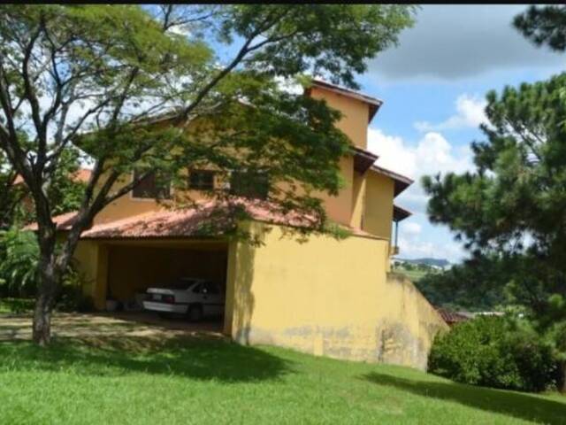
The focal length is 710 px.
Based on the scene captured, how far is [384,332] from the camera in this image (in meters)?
21.0

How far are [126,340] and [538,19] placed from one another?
425 inches

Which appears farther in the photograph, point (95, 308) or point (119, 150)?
point (95, 308)

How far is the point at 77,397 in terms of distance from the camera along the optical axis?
8.73 m

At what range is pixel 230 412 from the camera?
9008mm

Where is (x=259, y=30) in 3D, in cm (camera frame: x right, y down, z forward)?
(-43, -336, 1309)

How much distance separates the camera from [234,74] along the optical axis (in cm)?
1386

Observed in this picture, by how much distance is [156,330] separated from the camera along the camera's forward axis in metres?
18.0

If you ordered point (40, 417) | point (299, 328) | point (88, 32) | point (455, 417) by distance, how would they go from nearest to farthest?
point (40, 417)
point (455, 417)
point (88, 32)
point (299, 328)

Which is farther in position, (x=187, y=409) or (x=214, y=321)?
(x=214, y=321)

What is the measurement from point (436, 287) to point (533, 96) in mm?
5393

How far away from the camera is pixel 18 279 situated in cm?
2412

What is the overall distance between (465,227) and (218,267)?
47.7ft

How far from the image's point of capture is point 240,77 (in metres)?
13.8

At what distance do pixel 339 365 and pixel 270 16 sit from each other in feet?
28.1

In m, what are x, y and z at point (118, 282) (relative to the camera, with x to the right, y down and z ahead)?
(-5.74, 2.46, 24.81)

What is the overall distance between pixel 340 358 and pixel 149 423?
12315mm

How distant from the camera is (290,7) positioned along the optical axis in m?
12.4

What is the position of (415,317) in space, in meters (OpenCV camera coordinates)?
(4.22, 3.35, 22.64)

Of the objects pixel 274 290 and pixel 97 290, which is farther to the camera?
pixel 97 290

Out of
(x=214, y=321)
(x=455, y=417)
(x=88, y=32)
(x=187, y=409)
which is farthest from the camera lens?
(x=214, y=321)

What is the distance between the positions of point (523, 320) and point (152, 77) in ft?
30.5

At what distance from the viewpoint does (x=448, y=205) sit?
46.7ft
